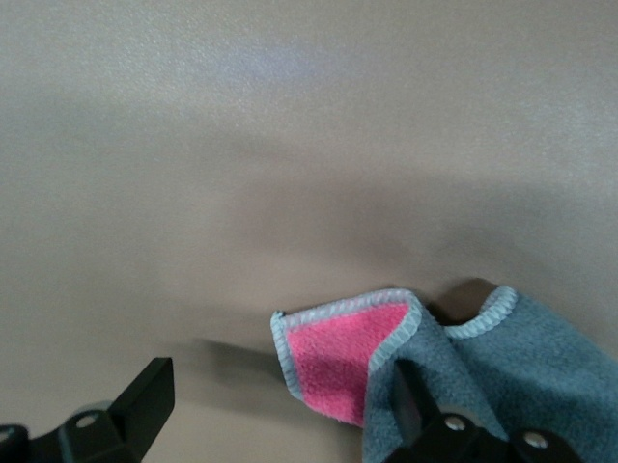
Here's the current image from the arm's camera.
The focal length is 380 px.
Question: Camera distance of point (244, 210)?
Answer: about 15.1 cm

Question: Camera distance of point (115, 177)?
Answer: about 15.1 cm

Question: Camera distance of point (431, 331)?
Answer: about 14.1 cm

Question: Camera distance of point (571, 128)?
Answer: about 13.5 cm

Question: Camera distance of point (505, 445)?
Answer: about 10.1 cm

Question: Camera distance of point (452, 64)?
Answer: about 13.2 cm

